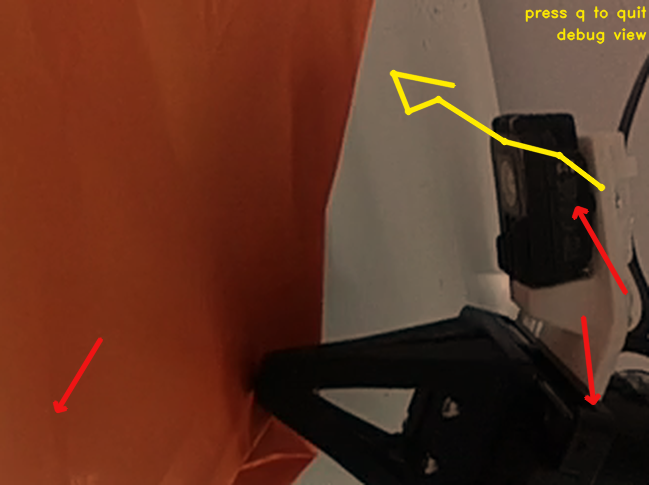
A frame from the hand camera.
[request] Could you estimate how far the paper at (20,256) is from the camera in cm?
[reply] 14.0
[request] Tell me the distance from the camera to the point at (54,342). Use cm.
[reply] 14.9
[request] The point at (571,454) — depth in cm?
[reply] 17.8
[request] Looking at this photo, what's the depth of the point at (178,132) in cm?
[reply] 18.7
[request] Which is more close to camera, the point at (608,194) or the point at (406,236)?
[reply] point at (608,194)
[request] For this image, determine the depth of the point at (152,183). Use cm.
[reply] 17.8
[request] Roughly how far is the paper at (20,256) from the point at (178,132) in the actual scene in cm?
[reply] 6.4
